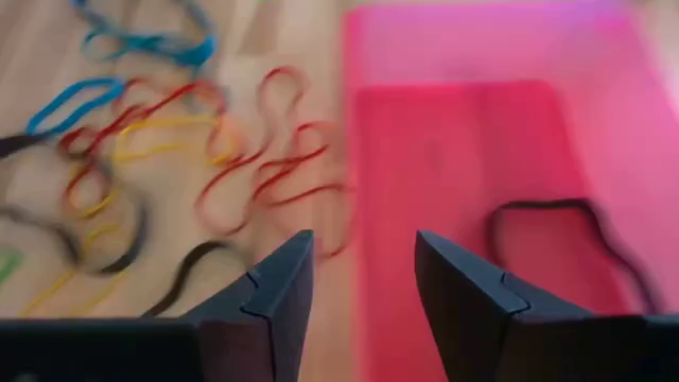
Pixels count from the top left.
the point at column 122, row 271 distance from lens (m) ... 0.224
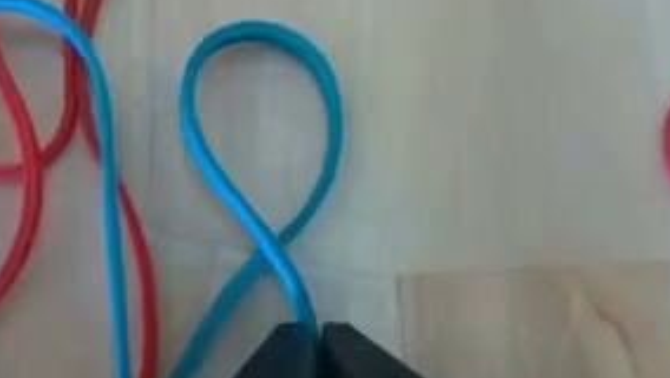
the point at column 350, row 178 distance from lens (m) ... 0.116
